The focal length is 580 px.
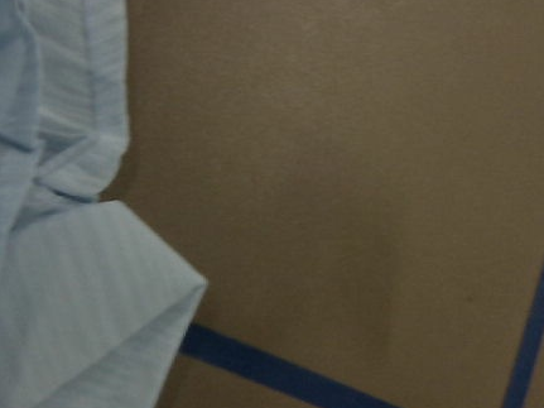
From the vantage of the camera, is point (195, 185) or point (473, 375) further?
point (473, 375)

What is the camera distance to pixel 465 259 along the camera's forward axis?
8.83 inches

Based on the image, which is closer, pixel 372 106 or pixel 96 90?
pixel 96 90

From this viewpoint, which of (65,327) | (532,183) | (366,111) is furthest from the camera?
(532,183)

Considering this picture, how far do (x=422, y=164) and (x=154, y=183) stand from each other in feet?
0.331

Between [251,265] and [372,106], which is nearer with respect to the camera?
[251,265]

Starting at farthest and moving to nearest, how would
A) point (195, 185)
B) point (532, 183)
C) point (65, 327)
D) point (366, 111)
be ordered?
point (532, 183) → point (366, 111) → point (195, 185) → point (65, 327)

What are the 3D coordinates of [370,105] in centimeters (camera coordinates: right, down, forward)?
(3.7, -3.7, 21.6)

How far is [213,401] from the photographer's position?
188mm

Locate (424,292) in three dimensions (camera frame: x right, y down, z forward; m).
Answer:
(0.057, 0.033, 0.217)

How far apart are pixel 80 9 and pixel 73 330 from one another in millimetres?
98

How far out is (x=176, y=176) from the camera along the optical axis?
19.1cm

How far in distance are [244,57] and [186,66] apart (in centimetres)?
2.1

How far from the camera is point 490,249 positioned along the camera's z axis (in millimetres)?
229

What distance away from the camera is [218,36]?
20.0 centimetres

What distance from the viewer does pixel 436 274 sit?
0.219 m

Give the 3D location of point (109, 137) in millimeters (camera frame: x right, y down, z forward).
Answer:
(-50, -21, 184)

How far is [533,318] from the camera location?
0.233 metres

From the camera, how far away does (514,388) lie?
22.7 cm

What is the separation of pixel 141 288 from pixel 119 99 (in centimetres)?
6.0

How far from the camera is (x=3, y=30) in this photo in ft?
0.581

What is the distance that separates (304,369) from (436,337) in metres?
0.054

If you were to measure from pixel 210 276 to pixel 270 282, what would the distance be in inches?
0.82
